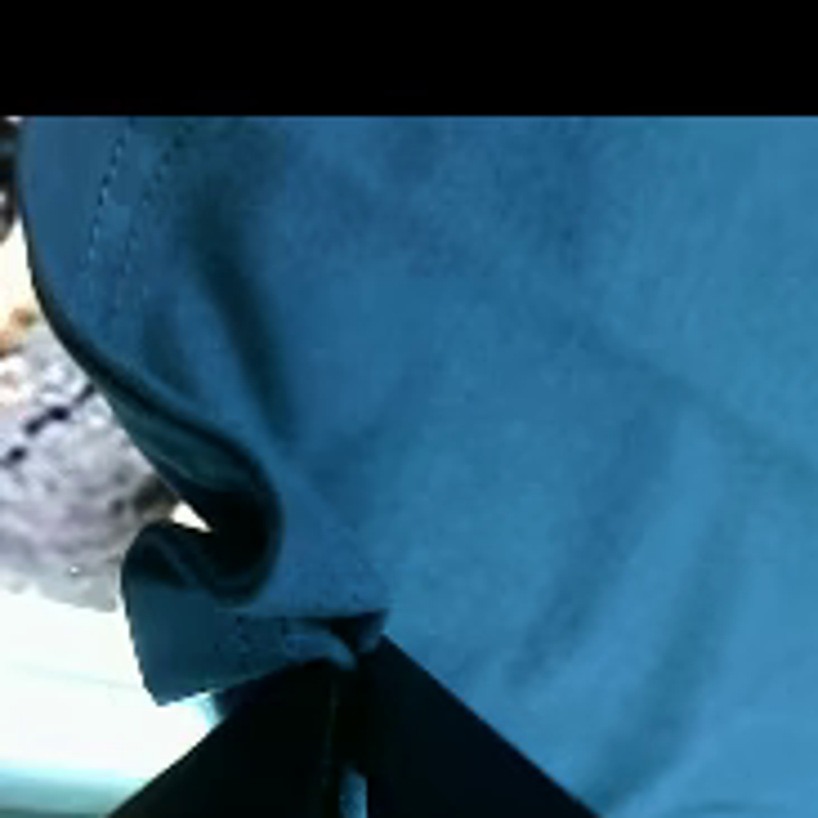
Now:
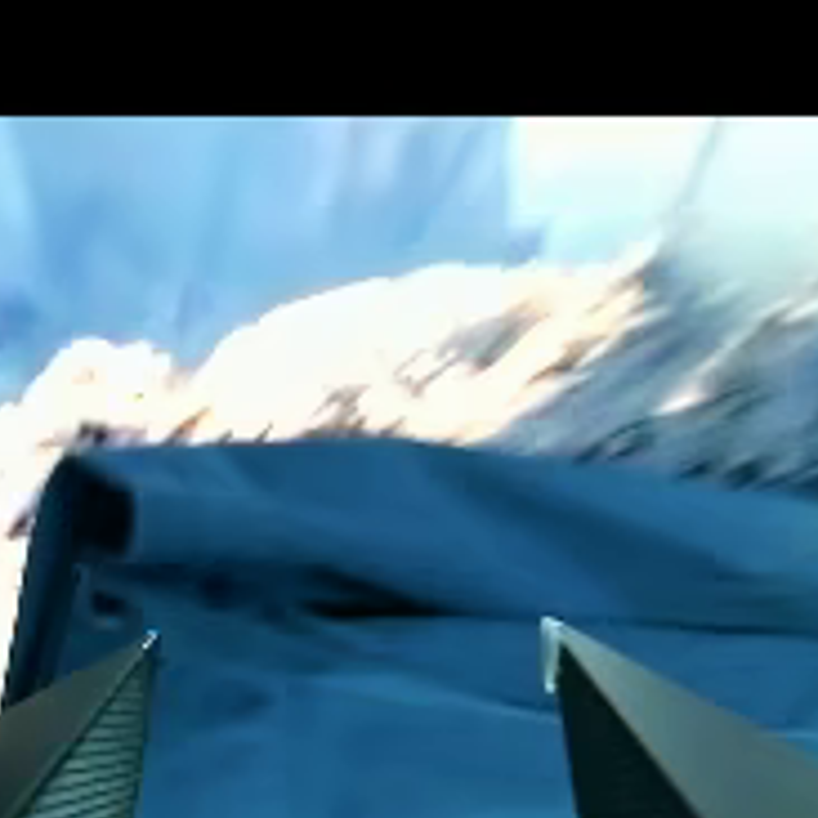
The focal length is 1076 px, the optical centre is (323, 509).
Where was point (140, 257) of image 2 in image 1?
out of view
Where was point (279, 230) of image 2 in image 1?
out of view
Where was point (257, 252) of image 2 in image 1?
out of view
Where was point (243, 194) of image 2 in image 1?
out of view
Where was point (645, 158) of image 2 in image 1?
out of view
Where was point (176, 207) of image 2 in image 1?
out of view
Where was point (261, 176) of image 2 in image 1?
out of view
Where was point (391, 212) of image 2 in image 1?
out of view
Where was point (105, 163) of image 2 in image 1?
out of view
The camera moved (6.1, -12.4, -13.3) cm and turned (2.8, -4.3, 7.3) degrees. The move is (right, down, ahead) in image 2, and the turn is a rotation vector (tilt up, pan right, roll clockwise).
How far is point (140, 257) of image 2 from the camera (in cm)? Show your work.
In image 1: out of view, so can't triangulate
Estimated depth: about 21.4 cm
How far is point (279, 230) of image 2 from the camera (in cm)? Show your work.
In image 1: out of view, so can't triangulate
Estimated depth: about 22.0 cm
